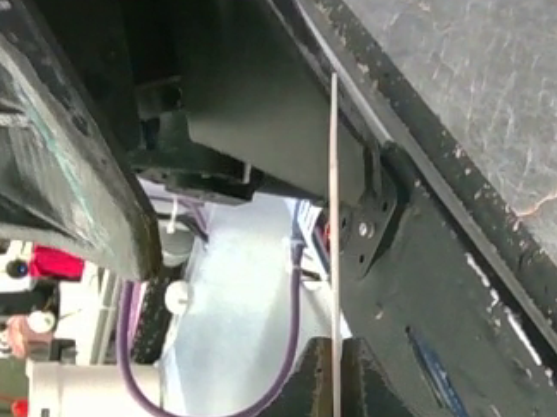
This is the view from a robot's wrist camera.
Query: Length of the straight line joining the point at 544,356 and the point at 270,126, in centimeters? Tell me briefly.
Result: The Euclidean distance from the point at 544,356 to the point at 270,126 measures 20.6cm.
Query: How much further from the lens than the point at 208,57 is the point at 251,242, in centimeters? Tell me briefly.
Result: Behind the point at 208,57, at a greater camera distance, sits the point at 251,242, by 53.2cm.
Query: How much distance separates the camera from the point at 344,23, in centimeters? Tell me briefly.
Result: The point at 344,23 is at a depth of 57.7cm.
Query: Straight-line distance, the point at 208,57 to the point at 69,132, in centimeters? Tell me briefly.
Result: A string stretched from the point at 208,57 to the point at 69,132 would measure 6.1cm.
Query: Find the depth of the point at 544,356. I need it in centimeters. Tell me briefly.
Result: Relative to the camera, the point at 544,356 sits at a depth of 31.5cm.
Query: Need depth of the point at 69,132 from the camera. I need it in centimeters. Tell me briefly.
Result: In this image, the depth of the point at 69,132 is roughly 12.9cm.
